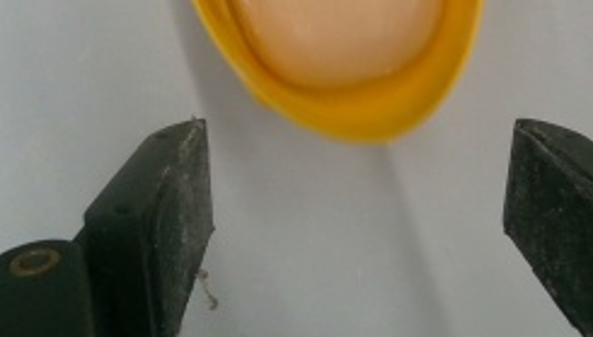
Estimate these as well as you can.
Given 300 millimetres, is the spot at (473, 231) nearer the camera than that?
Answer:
yes
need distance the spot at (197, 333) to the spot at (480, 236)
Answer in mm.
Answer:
95 millimetres
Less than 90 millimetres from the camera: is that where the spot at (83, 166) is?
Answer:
no
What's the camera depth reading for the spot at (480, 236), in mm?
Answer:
167 millimetres
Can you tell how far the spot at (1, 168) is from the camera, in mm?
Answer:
182 millimetres
